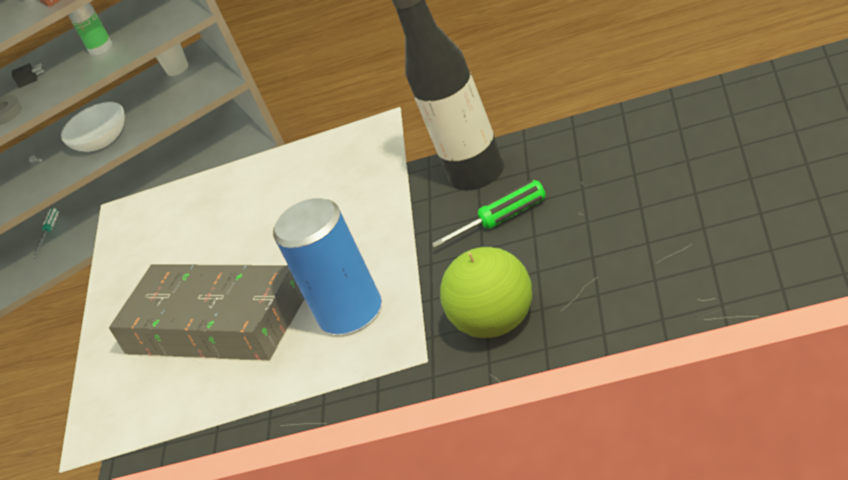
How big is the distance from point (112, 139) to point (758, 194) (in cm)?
187.6

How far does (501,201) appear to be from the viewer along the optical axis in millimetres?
1496

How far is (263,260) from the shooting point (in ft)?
5.217

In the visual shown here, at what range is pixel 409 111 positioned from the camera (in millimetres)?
3130

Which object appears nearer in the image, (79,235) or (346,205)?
(346,205)

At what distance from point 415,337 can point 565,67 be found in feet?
5.651

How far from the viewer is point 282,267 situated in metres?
1.502

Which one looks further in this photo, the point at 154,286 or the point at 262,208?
the point at 262,208

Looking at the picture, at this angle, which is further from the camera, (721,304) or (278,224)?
(278,224)

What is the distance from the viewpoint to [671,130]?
5.015ft

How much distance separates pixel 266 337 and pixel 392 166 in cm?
27.5

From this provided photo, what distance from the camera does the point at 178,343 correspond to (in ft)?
4.915

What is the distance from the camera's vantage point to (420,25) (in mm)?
1458

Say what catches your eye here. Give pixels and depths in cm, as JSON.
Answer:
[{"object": "screwdriver", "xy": [503, 208], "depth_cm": 149.3}]

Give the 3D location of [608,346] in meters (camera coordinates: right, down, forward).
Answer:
(0.159, 0.092, 1.330)

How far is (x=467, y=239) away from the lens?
150.6 cm

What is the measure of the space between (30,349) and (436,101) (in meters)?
1.673

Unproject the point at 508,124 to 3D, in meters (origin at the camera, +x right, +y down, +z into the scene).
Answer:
(0.163, -0.223, 2.980)
